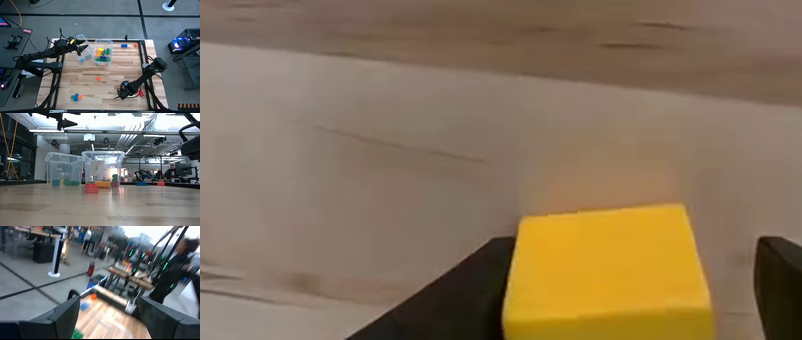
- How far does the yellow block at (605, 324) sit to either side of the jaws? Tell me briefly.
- 0.3 inches left, roughly.
